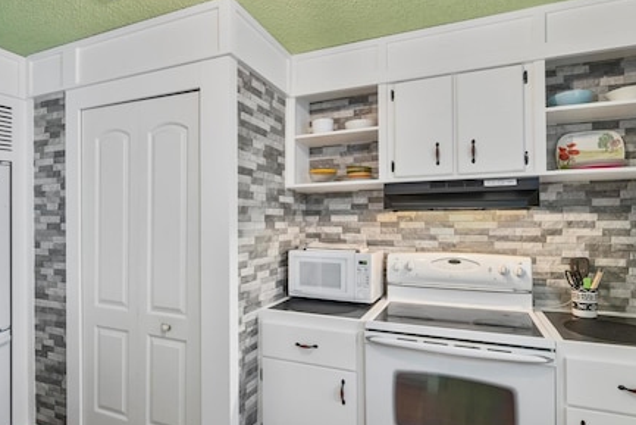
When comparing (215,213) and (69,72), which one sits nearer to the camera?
(215,213)

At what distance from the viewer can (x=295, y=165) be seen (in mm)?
2623

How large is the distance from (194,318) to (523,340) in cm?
154

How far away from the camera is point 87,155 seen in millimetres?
2266

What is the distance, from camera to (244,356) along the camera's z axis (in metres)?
2.02

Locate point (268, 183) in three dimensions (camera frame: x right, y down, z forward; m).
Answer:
(-0.30, -0.17, 2.34)

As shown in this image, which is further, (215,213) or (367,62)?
(367,62)

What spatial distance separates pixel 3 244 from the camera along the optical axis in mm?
2272

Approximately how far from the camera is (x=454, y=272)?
2.31 metres

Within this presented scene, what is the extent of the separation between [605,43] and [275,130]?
168 centimetres

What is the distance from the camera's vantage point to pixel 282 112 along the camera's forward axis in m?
2.55

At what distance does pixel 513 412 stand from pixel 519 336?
33 centimetres

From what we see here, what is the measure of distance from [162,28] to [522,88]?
1.87 metres

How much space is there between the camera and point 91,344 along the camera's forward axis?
2202 millimetres

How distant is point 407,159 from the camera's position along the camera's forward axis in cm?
232

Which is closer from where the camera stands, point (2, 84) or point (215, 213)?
point (215, 213)

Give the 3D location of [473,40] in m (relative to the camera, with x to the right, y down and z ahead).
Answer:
(0.80, -0.89, 2.21)

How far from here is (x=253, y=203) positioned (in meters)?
2.16

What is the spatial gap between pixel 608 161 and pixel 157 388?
8.49 feet

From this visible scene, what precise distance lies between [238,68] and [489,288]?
5.89 ft

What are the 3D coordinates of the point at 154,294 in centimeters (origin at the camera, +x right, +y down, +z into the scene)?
(-89, 45, 207)
